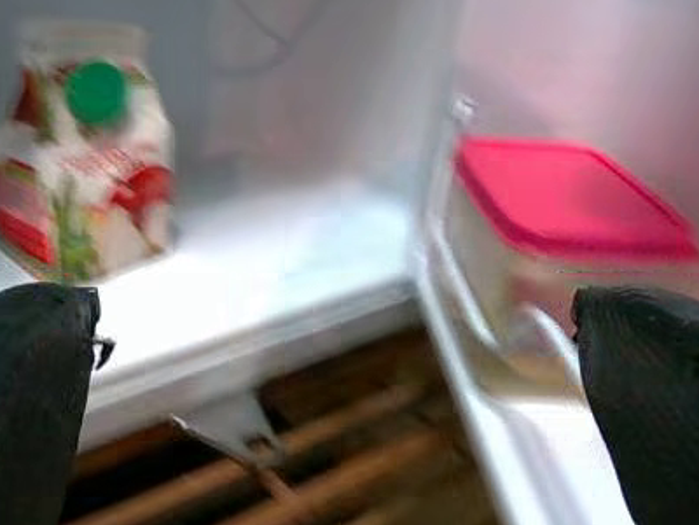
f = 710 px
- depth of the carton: 30.5 centimeters
